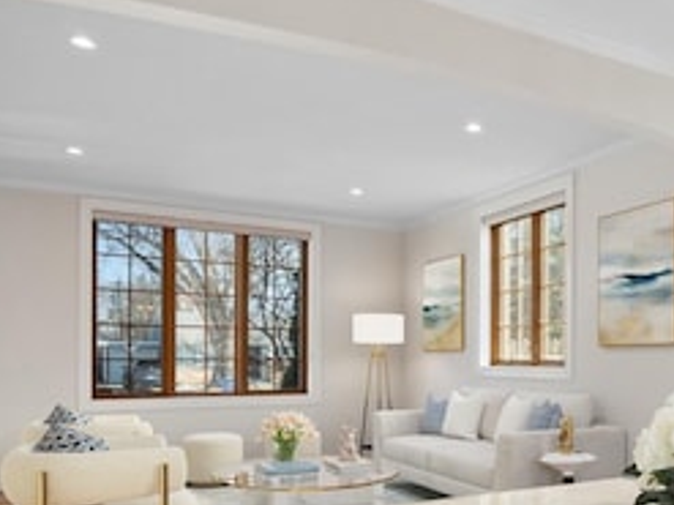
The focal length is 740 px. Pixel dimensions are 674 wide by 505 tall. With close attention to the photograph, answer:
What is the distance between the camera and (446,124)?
496cm

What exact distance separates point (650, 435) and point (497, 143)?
4.22 meters

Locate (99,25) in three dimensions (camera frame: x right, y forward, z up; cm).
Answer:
(-103, 396, 102)

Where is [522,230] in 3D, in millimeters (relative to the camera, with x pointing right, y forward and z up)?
(1664, 6374, 190)

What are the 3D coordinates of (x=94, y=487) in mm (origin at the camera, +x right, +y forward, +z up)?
(-1090, 3669, -1121)

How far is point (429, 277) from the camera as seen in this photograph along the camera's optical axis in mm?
7699

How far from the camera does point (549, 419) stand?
4947mm

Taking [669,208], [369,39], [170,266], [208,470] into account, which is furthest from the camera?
[170,266]

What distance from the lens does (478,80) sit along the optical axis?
3.21 meters

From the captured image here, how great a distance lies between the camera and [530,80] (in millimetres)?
3316

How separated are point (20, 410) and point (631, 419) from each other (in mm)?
5121

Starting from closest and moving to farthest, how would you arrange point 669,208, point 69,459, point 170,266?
point 69,459
point 669,208
point 170,266

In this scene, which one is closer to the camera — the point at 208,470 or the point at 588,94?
the point at 588,94

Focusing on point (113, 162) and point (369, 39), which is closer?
point (369, 39)

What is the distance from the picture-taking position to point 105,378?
7.31m

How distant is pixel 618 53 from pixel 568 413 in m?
2.53

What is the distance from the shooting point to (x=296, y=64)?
13.8 feet

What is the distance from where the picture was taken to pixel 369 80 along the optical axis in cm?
433

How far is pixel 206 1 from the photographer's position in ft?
9.17

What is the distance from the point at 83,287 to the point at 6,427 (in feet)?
4.39

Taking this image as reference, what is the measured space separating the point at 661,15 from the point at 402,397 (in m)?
5.60

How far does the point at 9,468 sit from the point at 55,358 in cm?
350

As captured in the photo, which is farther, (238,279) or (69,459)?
(238,279)
